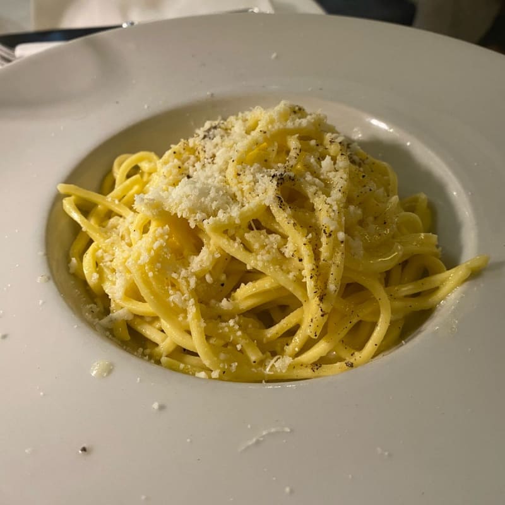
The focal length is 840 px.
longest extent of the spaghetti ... 5.4 inches
